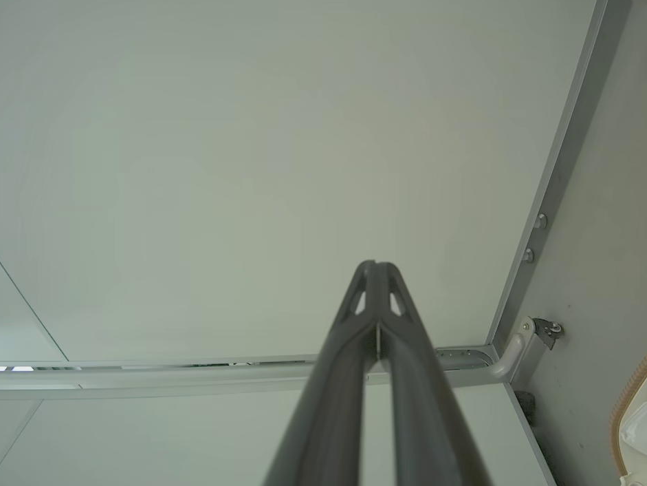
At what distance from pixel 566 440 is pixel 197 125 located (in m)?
0.981

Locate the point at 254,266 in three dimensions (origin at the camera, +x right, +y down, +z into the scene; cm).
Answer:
(-15.0, 5.2, 76.8)

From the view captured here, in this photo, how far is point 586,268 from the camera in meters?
0.599

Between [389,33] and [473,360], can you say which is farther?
[473,360]

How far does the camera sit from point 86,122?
1.984 feet

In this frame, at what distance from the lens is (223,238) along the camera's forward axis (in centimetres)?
72.8

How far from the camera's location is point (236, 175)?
65.7cm

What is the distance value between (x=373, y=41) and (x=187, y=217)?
18.59 inches

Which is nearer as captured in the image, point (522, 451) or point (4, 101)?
point (4, 101)

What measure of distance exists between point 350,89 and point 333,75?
0.116 ft

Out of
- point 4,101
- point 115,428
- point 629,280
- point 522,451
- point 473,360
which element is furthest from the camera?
point 473,360

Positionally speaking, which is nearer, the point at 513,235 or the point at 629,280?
the point at 629,280

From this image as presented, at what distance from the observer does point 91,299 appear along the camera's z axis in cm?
82.0

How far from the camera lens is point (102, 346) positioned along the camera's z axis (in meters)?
0.917

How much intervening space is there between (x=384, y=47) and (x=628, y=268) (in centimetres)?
54.7

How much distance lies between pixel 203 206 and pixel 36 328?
0.518 m

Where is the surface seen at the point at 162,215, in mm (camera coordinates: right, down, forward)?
(-311, -54, 699)

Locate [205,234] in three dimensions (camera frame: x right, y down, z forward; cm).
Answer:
(-23.9, -1.7, 72.4)

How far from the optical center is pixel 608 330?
0.544 meters

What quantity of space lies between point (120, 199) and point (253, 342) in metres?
0.454

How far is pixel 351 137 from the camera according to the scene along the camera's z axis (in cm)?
61.3

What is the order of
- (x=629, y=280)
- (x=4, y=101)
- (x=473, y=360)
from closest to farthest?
(x=629, y=280)
(x=4, y=101)
(x=473, y=360)

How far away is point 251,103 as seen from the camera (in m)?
0.590
